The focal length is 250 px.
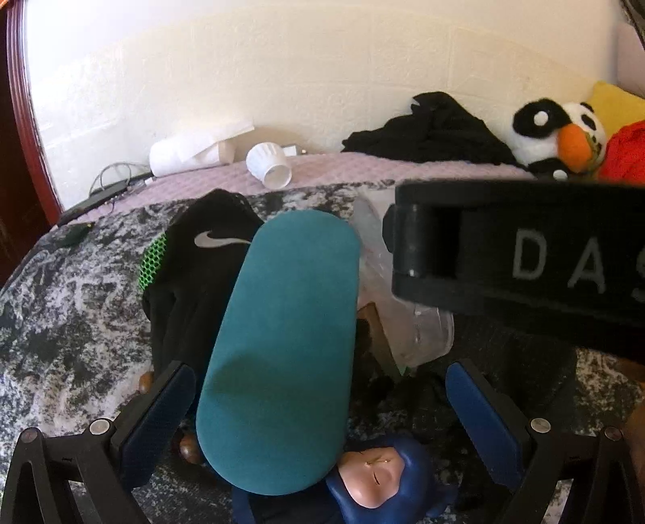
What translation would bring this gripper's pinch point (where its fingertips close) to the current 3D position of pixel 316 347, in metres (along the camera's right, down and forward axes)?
(-0.002, -0.001, -0.009)

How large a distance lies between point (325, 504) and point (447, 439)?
8.1 cm

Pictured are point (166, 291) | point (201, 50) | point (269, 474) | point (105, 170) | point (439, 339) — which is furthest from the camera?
point (105, 170)

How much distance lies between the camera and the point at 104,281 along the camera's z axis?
24.6 centimetres

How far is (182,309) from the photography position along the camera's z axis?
14.9 centimetres

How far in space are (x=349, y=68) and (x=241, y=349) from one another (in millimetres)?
562

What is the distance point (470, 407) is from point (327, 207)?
0.290 metres

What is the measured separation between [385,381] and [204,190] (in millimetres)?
368

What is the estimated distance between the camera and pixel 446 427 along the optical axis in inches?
5.34

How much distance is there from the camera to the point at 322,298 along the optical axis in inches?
5.32

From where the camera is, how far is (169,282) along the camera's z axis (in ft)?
0.534

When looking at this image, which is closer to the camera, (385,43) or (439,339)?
(439,339)

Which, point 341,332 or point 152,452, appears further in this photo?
point 341,332

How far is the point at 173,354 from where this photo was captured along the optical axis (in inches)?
5.43

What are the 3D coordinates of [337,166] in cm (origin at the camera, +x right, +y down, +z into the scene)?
(2.7, -16.8, 44.5)

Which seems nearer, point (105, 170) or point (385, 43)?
point (385, 43)

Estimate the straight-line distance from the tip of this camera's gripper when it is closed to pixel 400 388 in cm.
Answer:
6.8

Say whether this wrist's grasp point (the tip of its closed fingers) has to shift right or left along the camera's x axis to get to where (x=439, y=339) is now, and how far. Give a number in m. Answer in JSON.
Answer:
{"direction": "right", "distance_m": 0.054}

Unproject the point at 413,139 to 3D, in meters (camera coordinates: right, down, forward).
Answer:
(0.178, -0.248, 0.484)

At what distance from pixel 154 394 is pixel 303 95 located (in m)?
0.573

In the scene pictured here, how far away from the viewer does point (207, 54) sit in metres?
0.418

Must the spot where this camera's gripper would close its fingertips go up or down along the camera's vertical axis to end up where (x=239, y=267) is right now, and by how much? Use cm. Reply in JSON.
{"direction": "up", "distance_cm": 3.7}

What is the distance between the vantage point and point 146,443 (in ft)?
0.205

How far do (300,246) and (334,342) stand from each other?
0.056 m

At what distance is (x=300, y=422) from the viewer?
0.104m

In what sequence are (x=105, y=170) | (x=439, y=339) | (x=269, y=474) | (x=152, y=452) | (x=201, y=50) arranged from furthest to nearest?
(x=105, y=170) → (x=201, y=50) → (x=439, y=339) → (x=269, y=474) → (x=152, y=452)

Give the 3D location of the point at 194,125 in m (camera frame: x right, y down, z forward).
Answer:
(-0.266, -0.306, 0.509)
